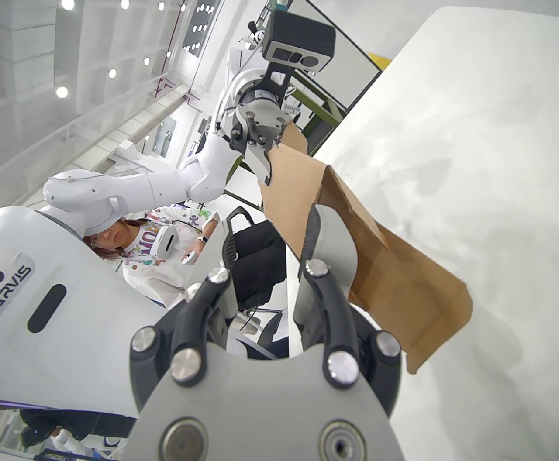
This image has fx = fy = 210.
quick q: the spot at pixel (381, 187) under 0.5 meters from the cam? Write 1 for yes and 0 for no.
1
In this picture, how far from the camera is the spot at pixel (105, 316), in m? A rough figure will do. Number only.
0.33
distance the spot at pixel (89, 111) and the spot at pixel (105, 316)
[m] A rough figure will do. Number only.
6.38
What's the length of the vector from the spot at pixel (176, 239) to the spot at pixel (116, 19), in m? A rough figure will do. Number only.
5.87
